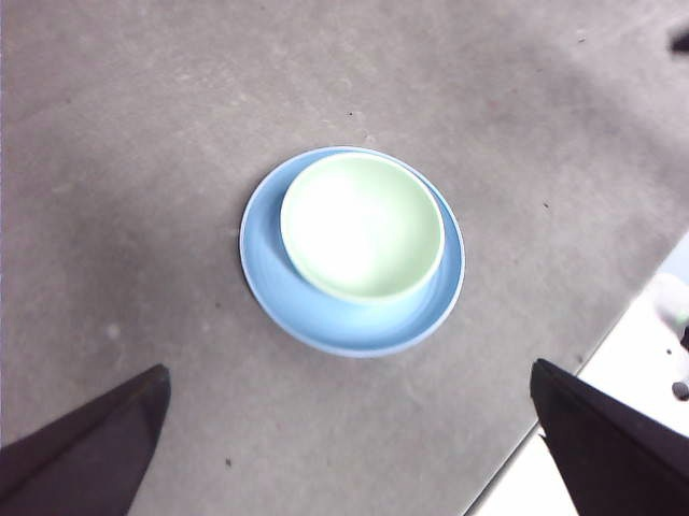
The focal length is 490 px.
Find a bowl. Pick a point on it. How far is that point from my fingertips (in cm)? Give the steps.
Where the fingertips would meet: pixel (356, 376), depth: about 12.3 cm
Bowl: pixel (362, 230), depth: about 45.9 cm
Forward = object depth - fingertip depth = 45.9 - 12.3 = 33.6 cm
Right of the fingertips: about 0.8 cm
Down from the fingertips: about -5.6 cm
Total distance = sqrt(forward^2 + right^2 + down^2) = sqrt(33.6^2 + 0.8^2 + (-5.6)^2) = 34.1 cm
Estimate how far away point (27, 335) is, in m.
0.371
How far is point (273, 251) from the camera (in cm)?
43.0
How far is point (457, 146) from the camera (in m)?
0.523
